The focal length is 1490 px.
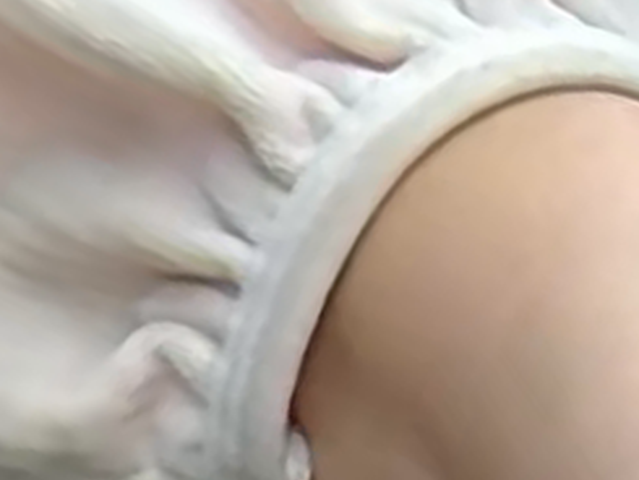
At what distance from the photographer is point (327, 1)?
15.5 centimetres

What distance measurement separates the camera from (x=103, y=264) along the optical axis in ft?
0.554

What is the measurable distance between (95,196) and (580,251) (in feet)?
0.206

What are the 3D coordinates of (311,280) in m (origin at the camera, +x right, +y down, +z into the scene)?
(-0.001, 0.004, 0.146)

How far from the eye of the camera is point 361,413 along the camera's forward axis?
145 millimetres

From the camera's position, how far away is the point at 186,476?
0.162 m

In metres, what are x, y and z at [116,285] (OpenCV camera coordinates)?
(-0.022, 0.005, 0.169)

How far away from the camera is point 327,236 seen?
0.144m

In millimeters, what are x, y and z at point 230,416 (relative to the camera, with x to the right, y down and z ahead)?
(-9, 18, 154)

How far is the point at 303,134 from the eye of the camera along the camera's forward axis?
0.149 m

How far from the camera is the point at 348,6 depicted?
15.4cm

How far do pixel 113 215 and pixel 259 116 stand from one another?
0.077 ft

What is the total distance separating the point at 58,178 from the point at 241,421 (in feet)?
0.125

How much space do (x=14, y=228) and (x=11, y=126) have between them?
12 millimetres

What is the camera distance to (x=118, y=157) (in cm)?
16.9

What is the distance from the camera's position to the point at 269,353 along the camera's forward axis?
0.491ft

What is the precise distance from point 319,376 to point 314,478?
1.1 cm
